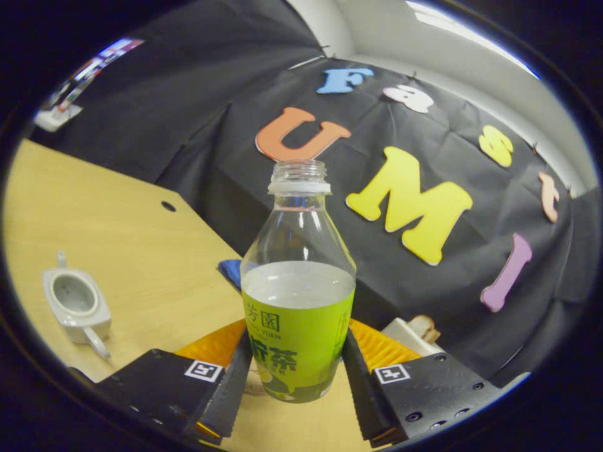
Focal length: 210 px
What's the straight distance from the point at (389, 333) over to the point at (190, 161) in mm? ~1076 mm
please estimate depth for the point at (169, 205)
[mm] ~607 mm
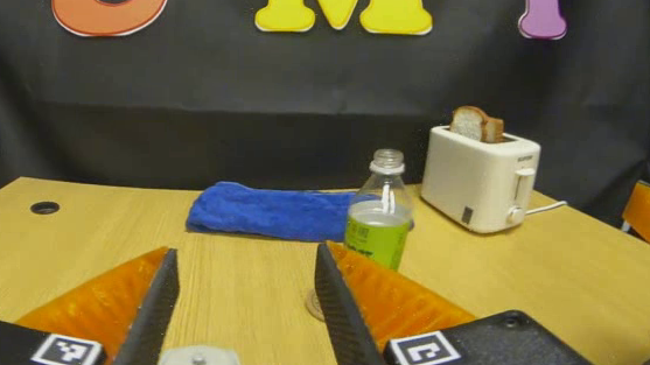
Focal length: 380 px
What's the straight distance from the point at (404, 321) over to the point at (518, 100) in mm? ~770 mm
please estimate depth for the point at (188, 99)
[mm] ~626 mm
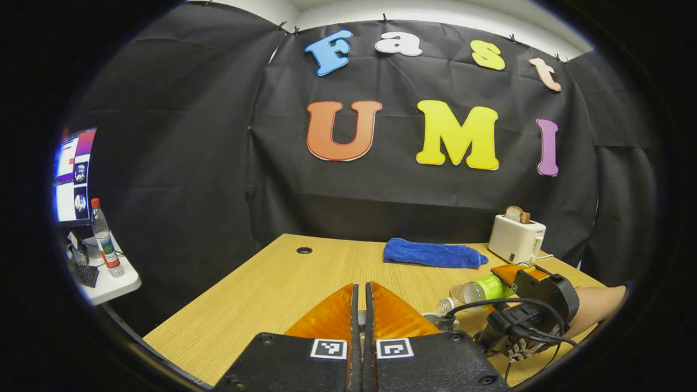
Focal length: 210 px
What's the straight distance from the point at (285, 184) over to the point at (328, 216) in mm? ~228 mm
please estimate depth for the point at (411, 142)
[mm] ~708 mm
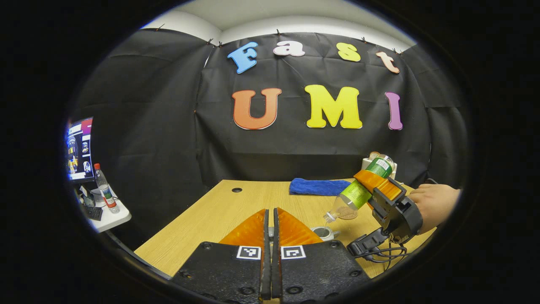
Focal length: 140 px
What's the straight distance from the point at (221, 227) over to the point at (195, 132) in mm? ~692 mm
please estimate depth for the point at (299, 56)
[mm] ~669 mm
